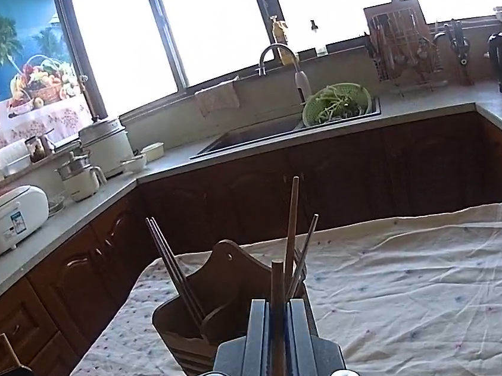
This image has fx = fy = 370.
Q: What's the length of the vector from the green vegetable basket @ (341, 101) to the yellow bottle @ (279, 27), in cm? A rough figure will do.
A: 56cm
